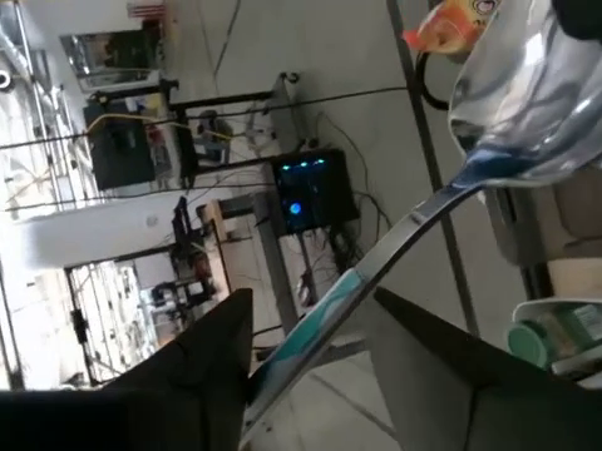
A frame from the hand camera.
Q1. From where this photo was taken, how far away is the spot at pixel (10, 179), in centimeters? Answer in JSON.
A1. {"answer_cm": 380.5}

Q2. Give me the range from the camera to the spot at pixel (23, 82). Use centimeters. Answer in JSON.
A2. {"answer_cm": 447.3}

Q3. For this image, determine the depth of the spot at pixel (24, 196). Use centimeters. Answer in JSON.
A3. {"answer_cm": 387.9}

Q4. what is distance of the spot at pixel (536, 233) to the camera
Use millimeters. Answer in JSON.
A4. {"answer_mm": 439}

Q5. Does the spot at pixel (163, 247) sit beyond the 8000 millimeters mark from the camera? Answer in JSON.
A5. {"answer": false}

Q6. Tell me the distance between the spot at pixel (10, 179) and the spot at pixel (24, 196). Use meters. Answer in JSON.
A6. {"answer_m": 0.198}

